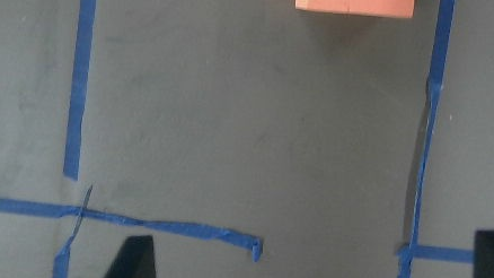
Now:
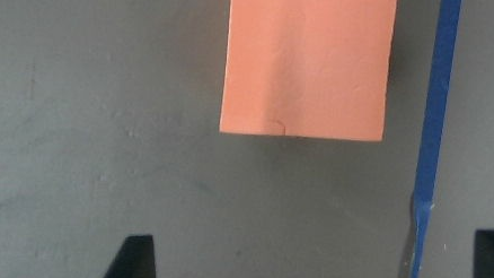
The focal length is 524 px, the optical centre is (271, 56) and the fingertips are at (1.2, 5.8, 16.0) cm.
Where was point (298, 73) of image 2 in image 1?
out of view
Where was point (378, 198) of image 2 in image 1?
[403, 79]
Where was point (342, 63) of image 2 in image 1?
out of view
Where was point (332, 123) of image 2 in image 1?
[379, 5]
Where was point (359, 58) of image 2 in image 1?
out of view
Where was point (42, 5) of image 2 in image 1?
out of view
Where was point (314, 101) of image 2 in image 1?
out of view
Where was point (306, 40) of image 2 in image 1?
out of view
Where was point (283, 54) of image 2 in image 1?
out of view
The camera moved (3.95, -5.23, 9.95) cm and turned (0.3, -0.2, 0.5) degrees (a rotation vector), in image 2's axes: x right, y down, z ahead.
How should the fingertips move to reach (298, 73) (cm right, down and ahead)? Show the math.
Same point in image 1: out of view, so can't triangulate
Estimated depth ~ 19.1 cm
Right of the camera = (x - centre x) * depth / focal length = (298 - 271) * 19.1 / 524 = 1.0 cm
Down from the camera = (y - centre y) * depth / focal length = (73 - 56) * 19.1 / 524 = 0.6 cm
Offset = (right, down, depth) - fingertips = (1.0, 0.6, 19.1) - (1.2, 5.8, 16.0) = (-0.2, -5.2, 3.1) cm
Between the fingers? no
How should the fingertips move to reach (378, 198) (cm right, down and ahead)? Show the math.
Same point in image 1: (403, 79)
Lens distortion: small
Without the rotation = (403, 79) rotated by (-0.3, 0.2, -0.5) degrees = (405, 81)
Disparity in y = 81 - 198 = -117 px
Pixels from centre = 81 - 56 = 25 px
Depth = (focal length * move down - pixels from centre * move ahead) / disparity = (524 * (-5.23) - 25 * 9.95) / (-117) = (-2740.52 - 248.75) / (-117) = -2989.27 / (-117) = 25.5 cm
Right of the camera = (x - centre x) * depth / focal length = (378 - 271) * 25.5 / 524 = 5.2 cm
Down from the camera = (y - centre y) * depth / focal length = (198 - 56) * 25.5 / 524 = 6.9 cm
Offset = (right, down, depth) - fingertips = (5.2, 6.9, 25.5) - (1.2, 5.8, 16.0) = (4.0, 1.1, 9.5) cm
Between the fingers? no
